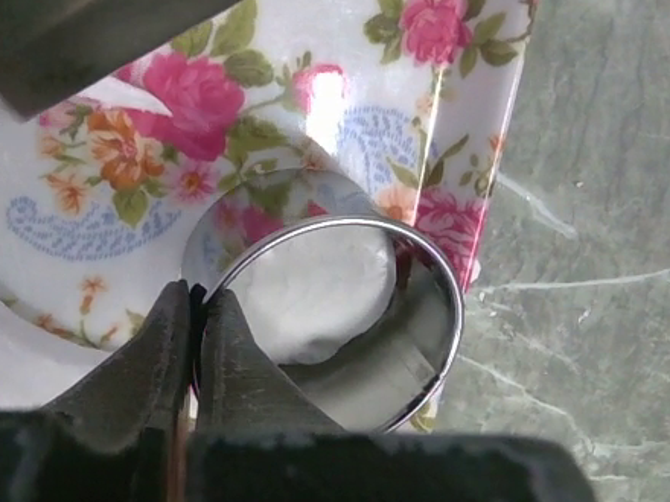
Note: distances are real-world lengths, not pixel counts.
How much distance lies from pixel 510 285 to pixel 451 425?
0.051m

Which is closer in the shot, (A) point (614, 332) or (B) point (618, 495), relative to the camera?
(A) point (614, 332)

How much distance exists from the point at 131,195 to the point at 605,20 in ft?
0.418

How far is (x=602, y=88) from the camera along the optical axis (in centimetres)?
18.5

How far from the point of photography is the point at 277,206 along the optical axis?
0.144 metres

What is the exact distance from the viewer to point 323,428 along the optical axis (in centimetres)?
7.6

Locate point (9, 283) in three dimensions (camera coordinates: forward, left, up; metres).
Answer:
(0.149, 0.078, -0.008)

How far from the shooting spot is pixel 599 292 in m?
0.217

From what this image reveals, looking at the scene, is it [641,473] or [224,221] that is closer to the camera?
[224,221]

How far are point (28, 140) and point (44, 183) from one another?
0.034 feet

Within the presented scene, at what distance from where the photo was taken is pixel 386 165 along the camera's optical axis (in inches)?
6.66

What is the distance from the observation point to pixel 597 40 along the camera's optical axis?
178 millimetres

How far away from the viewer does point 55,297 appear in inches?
6.05

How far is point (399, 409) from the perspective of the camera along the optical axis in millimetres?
154

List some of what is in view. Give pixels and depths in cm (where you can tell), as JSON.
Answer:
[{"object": "metal ring cutter", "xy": [398, 379]}, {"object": "floral tray", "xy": [460, 60], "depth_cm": 16.1}]

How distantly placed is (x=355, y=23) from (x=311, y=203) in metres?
0.044

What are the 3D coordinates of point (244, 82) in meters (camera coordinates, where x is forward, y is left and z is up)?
(0.148, 0.021, 0.039)

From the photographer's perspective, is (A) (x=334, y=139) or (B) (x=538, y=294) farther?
(B) (x=538, y=294)
